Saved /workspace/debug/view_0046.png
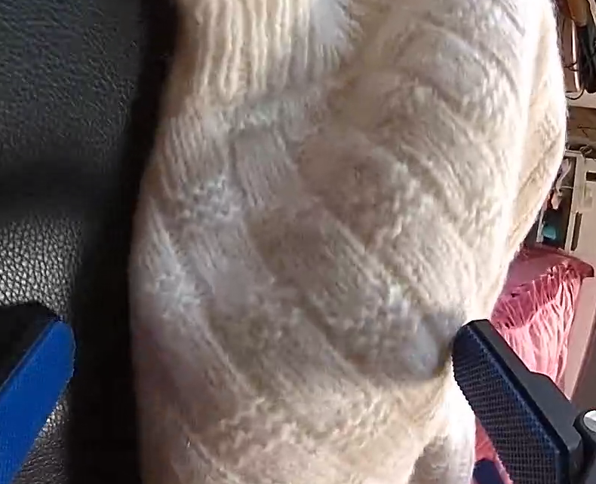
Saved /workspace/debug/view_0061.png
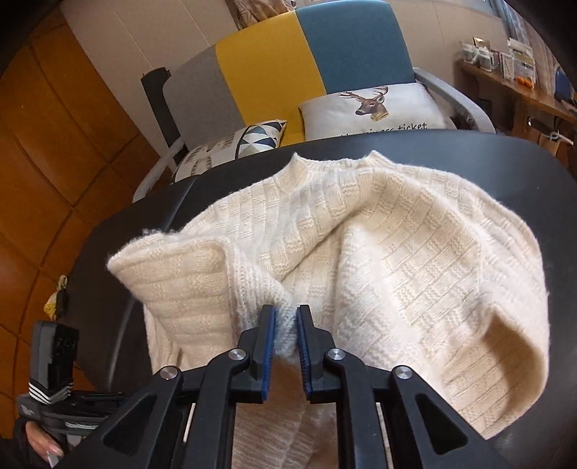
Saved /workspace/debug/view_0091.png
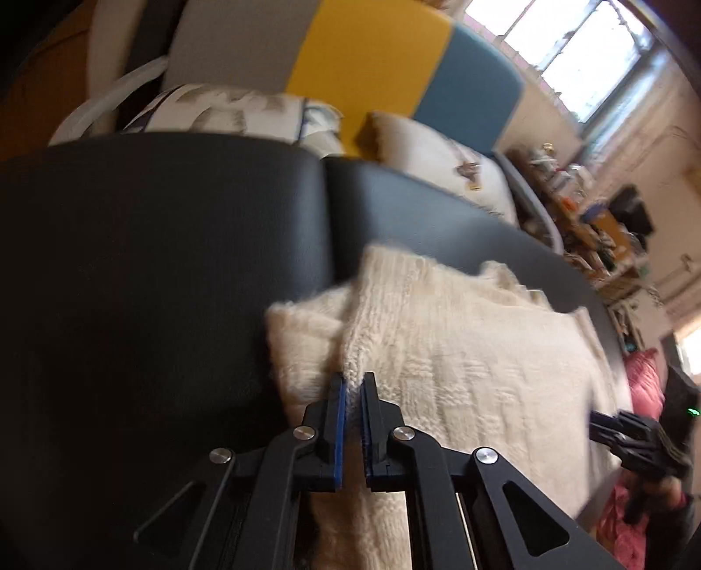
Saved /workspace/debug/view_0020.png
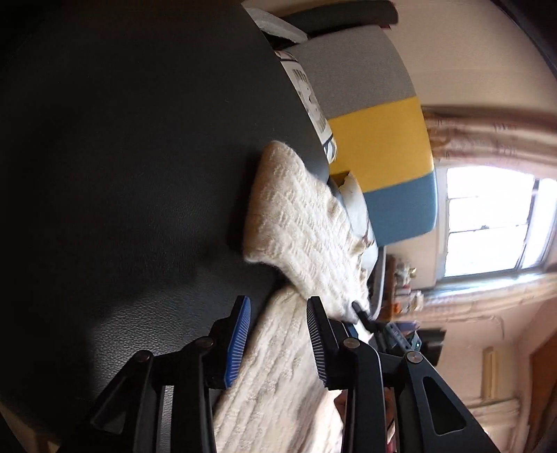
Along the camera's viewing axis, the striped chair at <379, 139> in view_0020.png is 30.2 in out.
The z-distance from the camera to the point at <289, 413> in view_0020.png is 7.3 in.
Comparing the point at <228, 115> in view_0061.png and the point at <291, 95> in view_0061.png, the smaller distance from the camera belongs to the point at <291, 95> in view_0061.png.
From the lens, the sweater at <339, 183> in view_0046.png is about 4.2 in away.
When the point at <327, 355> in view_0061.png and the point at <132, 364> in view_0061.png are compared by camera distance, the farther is the point at <132, 364> in view_0061.png.
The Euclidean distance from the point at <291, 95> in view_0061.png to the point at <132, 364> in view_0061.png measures 38.5 in.
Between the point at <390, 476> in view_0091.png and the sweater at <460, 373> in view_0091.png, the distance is 4.4 in.
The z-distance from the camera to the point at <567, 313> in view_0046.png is 64.9 in.
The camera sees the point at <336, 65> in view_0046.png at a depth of 4.8 in.
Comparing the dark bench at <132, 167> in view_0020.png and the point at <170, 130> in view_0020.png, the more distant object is the point at <170, 130> in view_0020.png.
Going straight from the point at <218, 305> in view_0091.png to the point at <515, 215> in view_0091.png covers 36.5 in.
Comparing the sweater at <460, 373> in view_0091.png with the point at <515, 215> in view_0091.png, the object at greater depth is the point at <515, 215> in view_0091.png.
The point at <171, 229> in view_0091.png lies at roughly 6.0 in from the camera.
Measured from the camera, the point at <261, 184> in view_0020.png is 7.1 in away.
